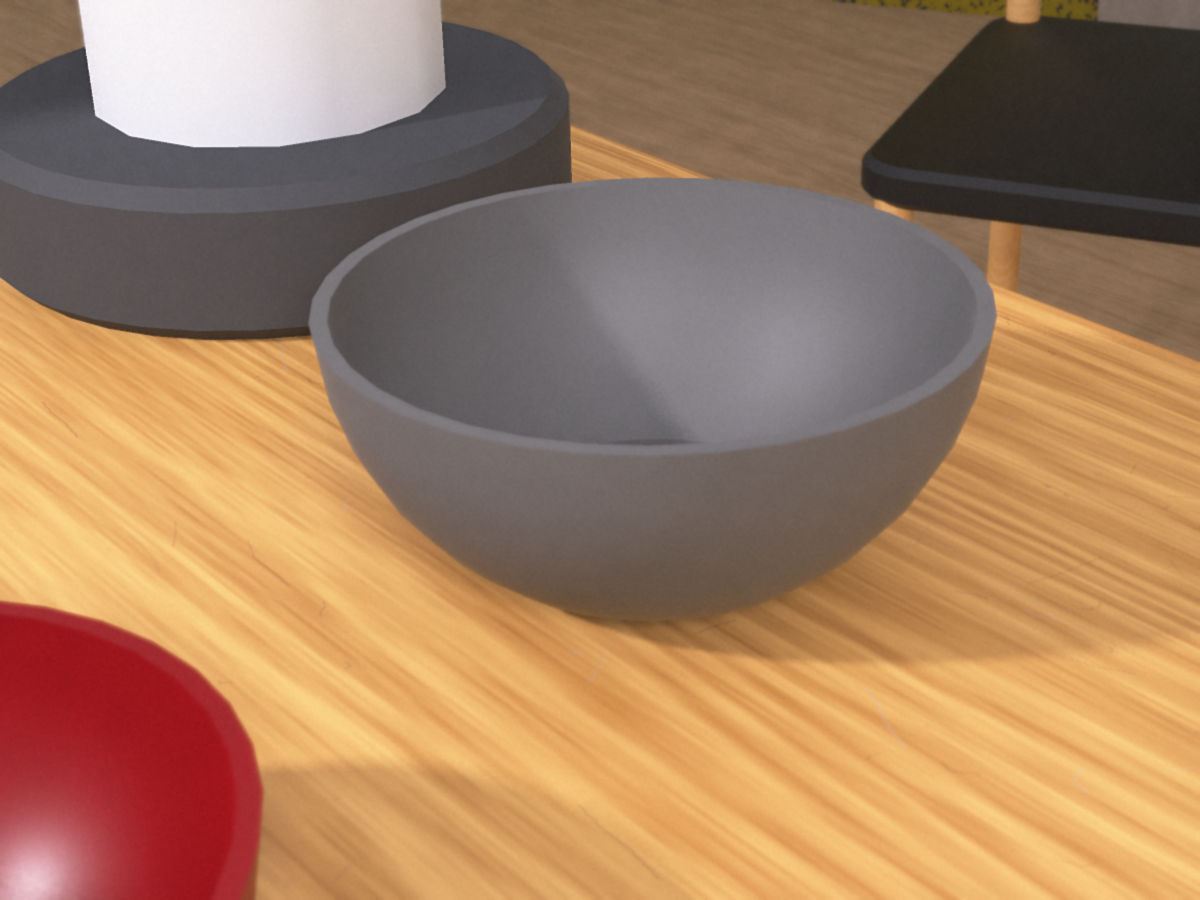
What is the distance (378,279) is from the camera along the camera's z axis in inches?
13.86

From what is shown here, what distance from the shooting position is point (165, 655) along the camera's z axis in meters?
0.251

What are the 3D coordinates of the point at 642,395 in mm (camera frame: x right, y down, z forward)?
(8, -10, 380)

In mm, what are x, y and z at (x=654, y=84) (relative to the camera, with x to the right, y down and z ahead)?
(84, -564, 3060)

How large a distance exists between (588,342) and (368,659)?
88mm

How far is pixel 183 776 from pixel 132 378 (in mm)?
185

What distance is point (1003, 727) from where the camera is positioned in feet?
0.989

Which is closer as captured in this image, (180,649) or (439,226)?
(180,649)

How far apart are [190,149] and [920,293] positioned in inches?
6.93

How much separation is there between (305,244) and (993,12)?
3.093 m

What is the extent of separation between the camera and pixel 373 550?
35.2cm

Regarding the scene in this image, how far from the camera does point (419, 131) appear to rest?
1.465ft

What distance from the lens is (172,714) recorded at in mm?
249

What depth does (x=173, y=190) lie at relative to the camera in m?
0.418

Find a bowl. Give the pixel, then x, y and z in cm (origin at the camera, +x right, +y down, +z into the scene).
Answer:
[653, 364], at (1.0, -1.6, 38.1)

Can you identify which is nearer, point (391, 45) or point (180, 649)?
point (180, 649)

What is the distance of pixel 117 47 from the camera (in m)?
0.439
